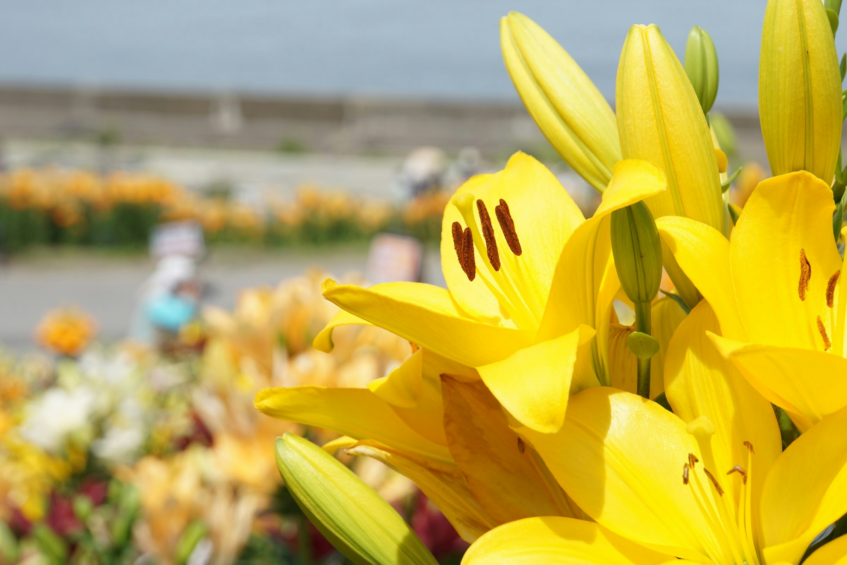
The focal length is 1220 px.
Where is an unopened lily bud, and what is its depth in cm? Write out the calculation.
Position in the image: (667, 127)
Opposite edges: (631, 28), (674, 282)
Apparent size = √((674 - 631)² + (282 - 28)²) = 258 px
Physical size ≈ 9.3 cm
Distance = focal length · physical size / apparent size = 1220 · 9.3 / 258 = 44.0 cm
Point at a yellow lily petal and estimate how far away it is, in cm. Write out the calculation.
Position in the image: (595, 262)
Opposite edges: (568, 332), (634, 159)
Apparent size = √((634 - 568)² + (332 - 159)²) = 185 px
Physical size ≈ 6.5 cm
Distance = focal length · physical size / apparent size = 1220 · 6.5 / 185 = 42.9 cm
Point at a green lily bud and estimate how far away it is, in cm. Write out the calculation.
Position in the image: (637, 251)
Opposite edges: (630, 206), (644, 302)
Apparent size = √((644 - 630)² + (302 - 206)²) = 97 px
Physical size ≈ 3.4 cm
Distance = focal length · physical size / apparent size = 1220 · 3.4 / 97 = 42.8 cm
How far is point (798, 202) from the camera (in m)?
0.424
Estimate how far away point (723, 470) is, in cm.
43.0
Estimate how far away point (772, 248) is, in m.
0.427
